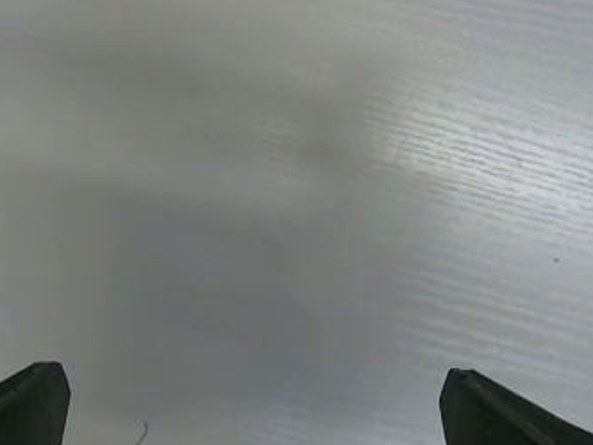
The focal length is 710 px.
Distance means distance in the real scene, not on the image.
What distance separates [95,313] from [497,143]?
152mm

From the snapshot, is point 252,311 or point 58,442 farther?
point 252,311

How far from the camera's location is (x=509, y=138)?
0.776ft

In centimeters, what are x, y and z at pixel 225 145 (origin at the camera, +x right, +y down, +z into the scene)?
(-2.4, -2.6, 24.3)

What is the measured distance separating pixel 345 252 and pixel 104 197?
8.7cm

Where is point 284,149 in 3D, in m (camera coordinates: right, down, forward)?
(-0.004, -0.024, 0.242)

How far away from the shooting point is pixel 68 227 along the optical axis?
0.250m

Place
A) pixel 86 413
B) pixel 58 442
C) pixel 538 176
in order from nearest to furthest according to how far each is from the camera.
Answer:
pixel 58 442 → pixel 538 176 → pixel 86 413

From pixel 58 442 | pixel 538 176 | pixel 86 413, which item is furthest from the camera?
pixel 86 413

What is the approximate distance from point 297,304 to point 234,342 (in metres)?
0.027

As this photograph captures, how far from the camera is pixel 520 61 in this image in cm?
23.4

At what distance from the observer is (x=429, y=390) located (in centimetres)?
24.8

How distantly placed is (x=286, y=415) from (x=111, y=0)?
0.157 metres

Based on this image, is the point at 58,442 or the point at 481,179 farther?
the point at 481,179

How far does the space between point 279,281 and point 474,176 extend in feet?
0.245

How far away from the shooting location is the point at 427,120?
23.8 cm

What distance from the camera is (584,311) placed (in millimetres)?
241

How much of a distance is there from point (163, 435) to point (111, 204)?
0.288 ft

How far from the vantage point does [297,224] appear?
9.61 inches

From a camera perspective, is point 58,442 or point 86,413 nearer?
point 58,442

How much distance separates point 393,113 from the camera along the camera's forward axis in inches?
9.37

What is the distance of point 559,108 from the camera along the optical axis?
0.769 feet

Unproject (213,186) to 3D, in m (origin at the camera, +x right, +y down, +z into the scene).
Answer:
(-0.029, -0.012, 0.245)
